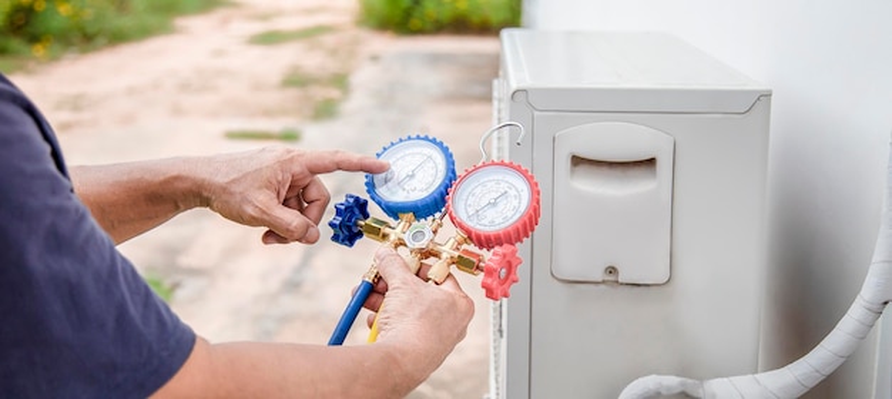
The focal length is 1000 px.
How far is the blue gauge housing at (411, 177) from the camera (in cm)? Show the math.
Edges: (364, 177), (456, 177)
True span ≈ 9.4 cm
Span in pixels = 456 - 364 = 92 px
Depth = focal length · true span / span in pixels = 1000 · 9.4 / 92 = 102.2 cm
